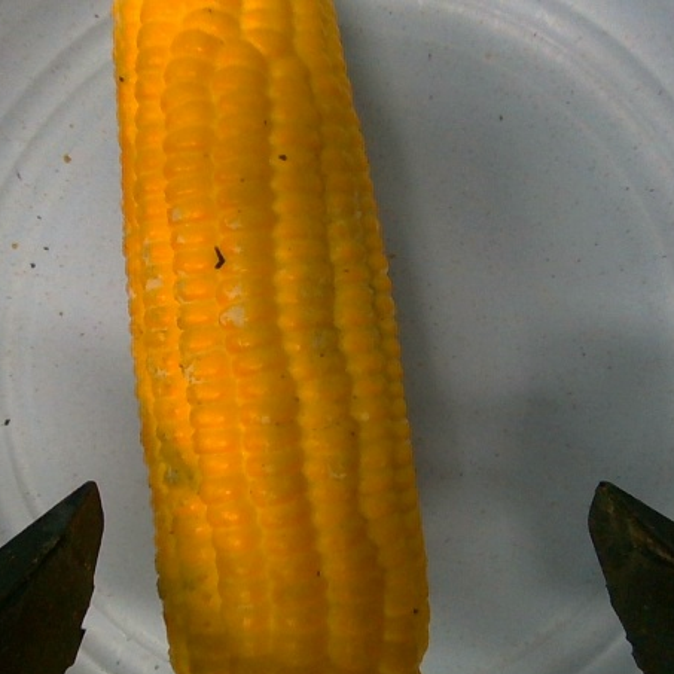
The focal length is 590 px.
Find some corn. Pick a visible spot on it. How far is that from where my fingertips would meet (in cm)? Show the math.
Where the fingertips would meet: pixel (332, 497), depth ~ 10.0 cm
Corn: pixel (293, 583), depth ~ 8.9 cm
Forward = object depth - fingertip depth = 8.9 - 10.0 = -1.1 cm
Right of the fingertips ~ -0.7 cm
Down from the fingertips ~ 1.1 cm
Total distance = sqrt(forward**2 + right**2 + down**2) = sqrt((-1.1)**2 + (-0.7)**2 + 1.1**2) = 1.7 cm
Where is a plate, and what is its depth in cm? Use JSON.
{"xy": [564, 148], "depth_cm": 13.0}
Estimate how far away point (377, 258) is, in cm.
9.9
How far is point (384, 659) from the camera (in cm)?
9.2
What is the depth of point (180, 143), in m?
0.090
